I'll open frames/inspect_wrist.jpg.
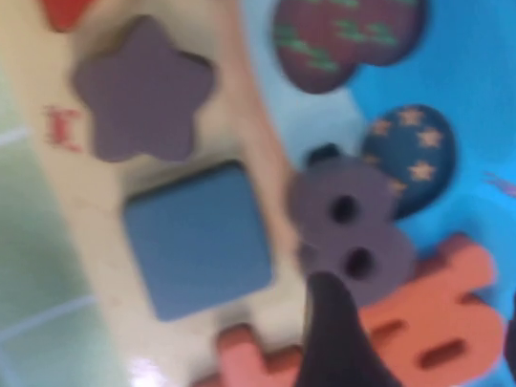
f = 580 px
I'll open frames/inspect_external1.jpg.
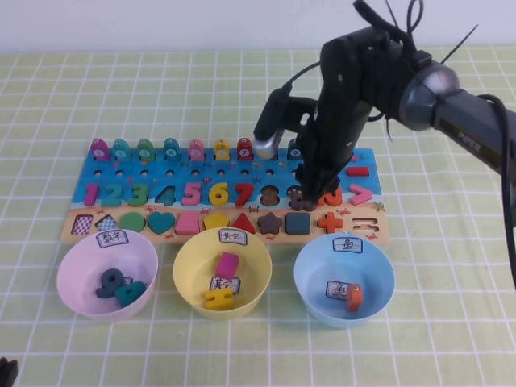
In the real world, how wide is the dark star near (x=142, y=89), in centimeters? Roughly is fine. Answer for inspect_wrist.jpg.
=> Something like 3 cm.
